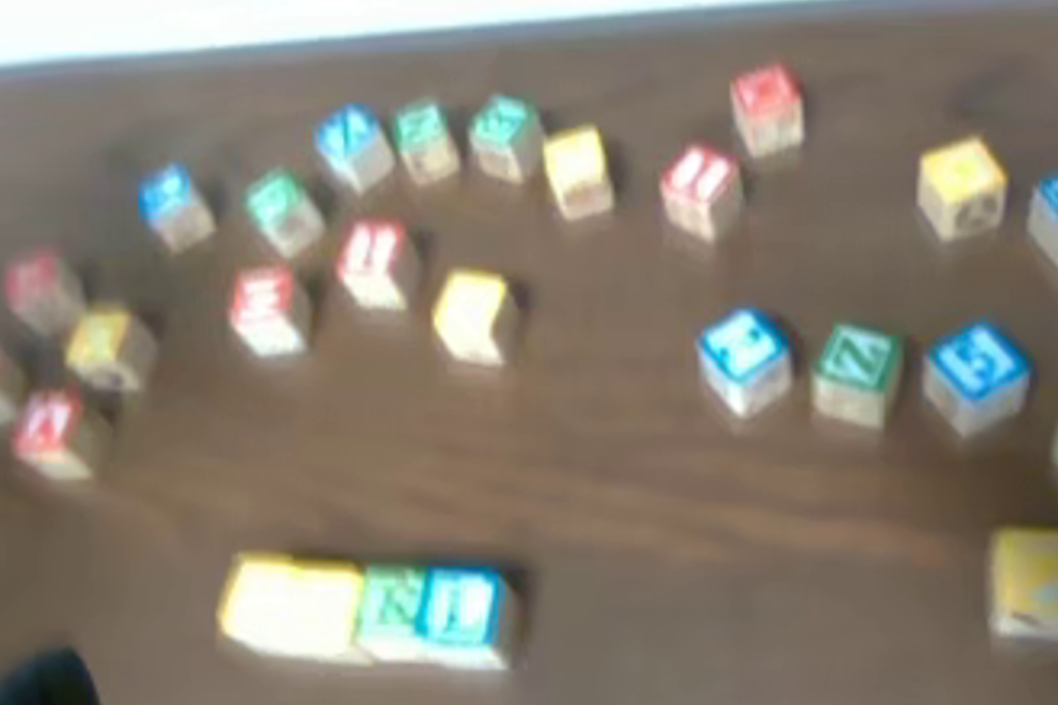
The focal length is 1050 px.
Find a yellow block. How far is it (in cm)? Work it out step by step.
Position in the image: (291, 600)
Edges: (288, 655), (299, 562)
Apparent size = sqrt((299 - 288)^2 + (655 - 562)^2) = 94 px
Real size: about 3.8 cm
Distance from the camera = focal length * real size / apparent size = 1050 * 3.8 / 94 = 42.4 cm
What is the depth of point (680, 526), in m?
0.453
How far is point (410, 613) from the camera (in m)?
0.425
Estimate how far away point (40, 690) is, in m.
0.087
